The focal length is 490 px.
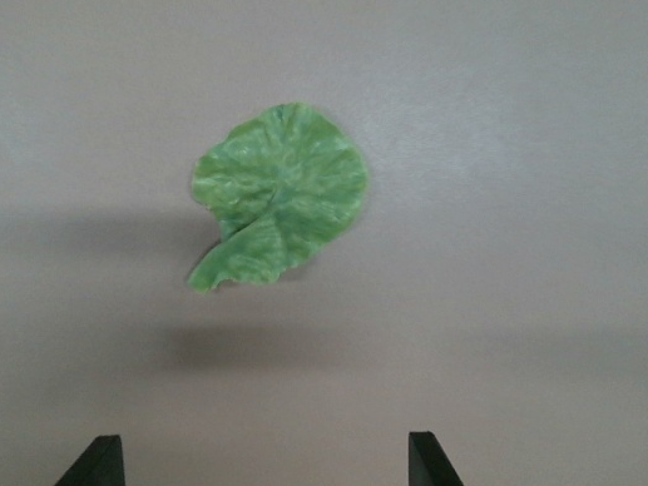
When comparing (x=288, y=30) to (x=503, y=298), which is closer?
(x=288, y=30)

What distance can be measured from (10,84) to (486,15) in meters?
0.324

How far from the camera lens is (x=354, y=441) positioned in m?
0.363

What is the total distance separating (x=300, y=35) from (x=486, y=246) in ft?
0.632

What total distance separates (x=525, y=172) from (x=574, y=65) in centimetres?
7.5

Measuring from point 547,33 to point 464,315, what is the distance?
0.197 m

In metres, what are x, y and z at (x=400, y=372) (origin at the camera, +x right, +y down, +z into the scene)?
(0.056, 0.096, 0.357)

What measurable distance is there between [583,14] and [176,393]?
385 mm

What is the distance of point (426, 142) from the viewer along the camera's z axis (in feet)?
1.108

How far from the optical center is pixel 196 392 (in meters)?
0.355

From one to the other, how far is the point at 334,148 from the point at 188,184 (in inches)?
4.09

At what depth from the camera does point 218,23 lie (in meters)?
0.324

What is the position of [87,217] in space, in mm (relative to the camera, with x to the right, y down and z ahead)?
(-169, -18, 337)

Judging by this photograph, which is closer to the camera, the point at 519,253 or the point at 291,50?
the point at 291,50

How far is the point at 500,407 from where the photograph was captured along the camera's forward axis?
14.28 inches

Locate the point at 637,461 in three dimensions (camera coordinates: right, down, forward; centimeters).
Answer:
(23.8, 16.6, 37.1)

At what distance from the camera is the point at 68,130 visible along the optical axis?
0.329m

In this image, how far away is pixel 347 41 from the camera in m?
0.328

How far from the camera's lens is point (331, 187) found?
1.101ft

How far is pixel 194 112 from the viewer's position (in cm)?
33.1
